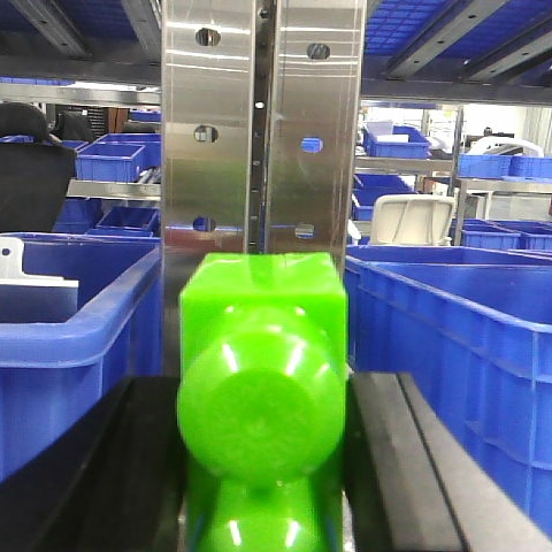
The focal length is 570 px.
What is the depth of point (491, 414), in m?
0.351
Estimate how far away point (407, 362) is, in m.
0.506
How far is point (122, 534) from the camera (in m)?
0.076
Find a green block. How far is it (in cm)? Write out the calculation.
Location: (263, 316)
Edges: (178, 402), (344, 402)
Apparent span = 344 − 178 = 166 px
Real span ≈ 2.7 cm
Distance from the camera = focal length × real span / apparent span = 570 × 2.7 / 166 = 9.3 cm
